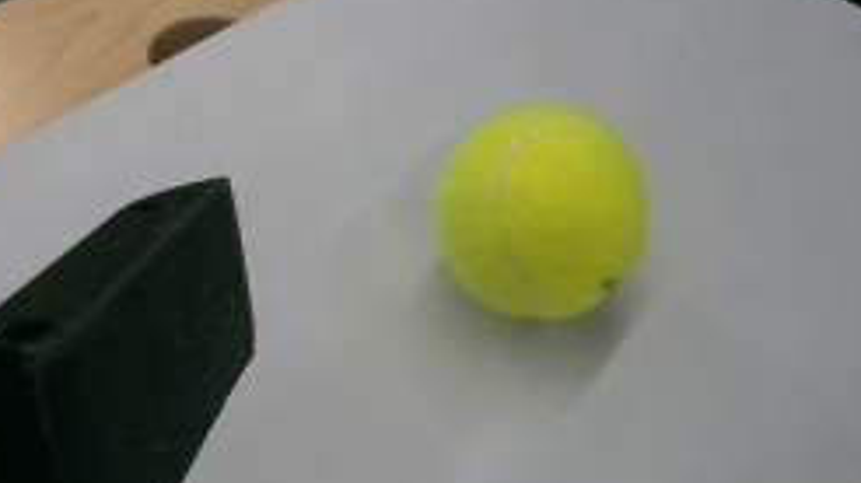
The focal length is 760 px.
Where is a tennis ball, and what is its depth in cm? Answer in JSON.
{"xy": [544, 194], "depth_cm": 20.9}
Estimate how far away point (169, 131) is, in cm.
28.1
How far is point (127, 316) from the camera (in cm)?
7.1
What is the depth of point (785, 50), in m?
0.375
